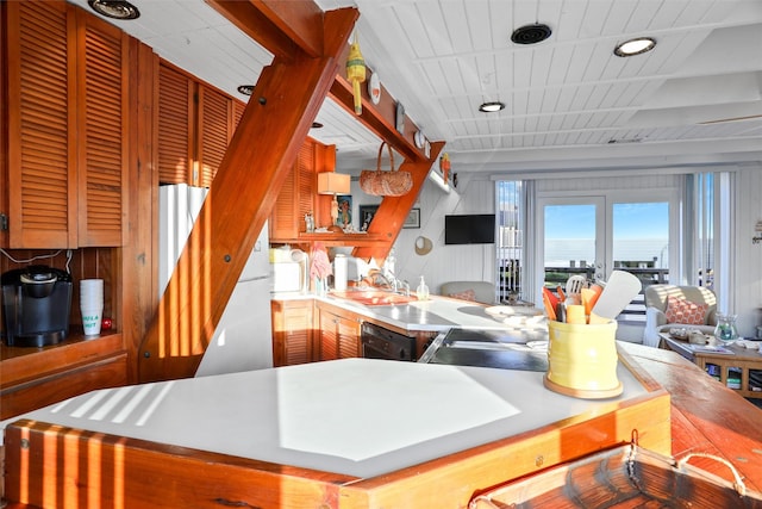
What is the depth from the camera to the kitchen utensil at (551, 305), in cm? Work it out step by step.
Opposite edges: (549, 289), (551, 320)
True size across the line of sight: about 8.3 cm
Size in the image = sqrt((551 - 549)^2 + (320 - 289)^2) = 31 px
Focal length: about 450 px
Distance from the camera = focal length * true size / size in the image = 450 * 8.3 / 31 = 120.5 cm
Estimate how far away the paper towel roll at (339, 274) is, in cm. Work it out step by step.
Opposite edges: (340, 253), (340, 291)
True size across the line of sight: about 34.8 cm
Size in the image = 291 - 253 = 38 px
Distance from the camera = focal length * true size / size in the image = 450 * 34.8 / 38 = 412.1 cm
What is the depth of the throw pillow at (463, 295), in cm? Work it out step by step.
Opposite edges: (449, 295), (475, 296)
True size across the line of sight: about 37.1 cm
Size in the image = sqrt((475 - 449)^2 + (296 - 295)^2) = 26 px
Distance from the camera = focal length * true size / size in the image = 450 * 37.1 / 26 = 642.1 cm
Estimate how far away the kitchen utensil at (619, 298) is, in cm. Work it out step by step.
Opposite edges: (630, 273), (606, 319)
True size across the line of sight: about 13.1 cm
Size in the image = sqrt((630 - 606)^2 + (319 - 273)^2) = 52 px
Distance from the camera = focal length * true size / size in the image = 450 * 13.1 / 52 = 113.4 cm
